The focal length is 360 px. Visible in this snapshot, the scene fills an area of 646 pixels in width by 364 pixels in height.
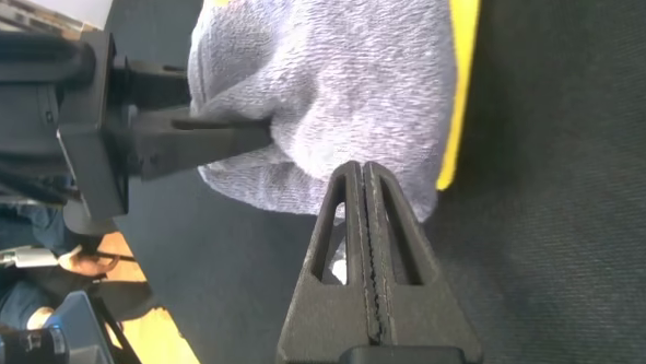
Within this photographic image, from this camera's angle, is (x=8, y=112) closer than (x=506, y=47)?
Yes

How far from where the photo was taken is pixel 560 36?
17.0 centimetres

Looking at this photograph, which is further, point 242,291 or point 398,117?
point 242,291

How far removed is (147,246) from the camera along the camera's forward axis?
41.5 centimetres

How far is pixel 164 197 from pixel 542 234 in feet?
1.208

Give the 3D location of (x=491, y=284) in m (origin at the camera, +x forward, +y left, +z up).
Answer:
(0.175, -0.085, -0.052)

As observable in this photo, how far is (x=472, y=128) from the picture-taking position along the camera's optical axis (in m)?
0.192

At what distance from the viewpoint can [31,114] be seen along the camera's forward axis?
0.159 m

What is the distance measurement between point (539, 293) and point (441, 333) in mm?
112

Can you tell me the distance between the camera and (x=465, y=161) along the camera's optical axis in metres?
0.193

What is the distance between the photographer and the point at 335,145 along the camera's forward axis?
171 mm

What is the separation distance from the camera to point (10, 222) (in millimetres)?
1125

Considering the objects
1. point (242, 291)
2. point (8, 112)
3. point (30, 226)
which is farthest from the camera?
point (30, 226)

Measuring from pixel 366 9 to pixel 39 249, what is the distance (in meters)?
1.411

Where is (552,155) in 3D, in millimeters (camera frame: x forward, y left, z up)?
(165, -109, 12)

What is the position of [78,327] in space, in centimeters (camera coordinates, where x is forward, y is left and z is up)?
(44.6, 30.9, -18.4)

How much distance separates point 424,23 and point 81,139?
0.505ft

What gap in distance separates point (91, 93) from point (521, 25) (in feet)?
0.703

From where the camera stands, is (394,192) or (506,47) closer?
(394,192)

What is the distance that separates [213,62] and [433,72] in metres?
0.111

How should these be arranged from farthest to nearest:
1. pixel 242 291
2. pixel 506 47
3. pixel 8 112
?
pixel 242 291
pixel 506 47
pixel 8 112

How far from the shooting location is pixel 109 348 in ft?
1.387

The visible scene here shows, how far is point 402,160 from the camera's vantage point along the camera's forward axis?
0.162m
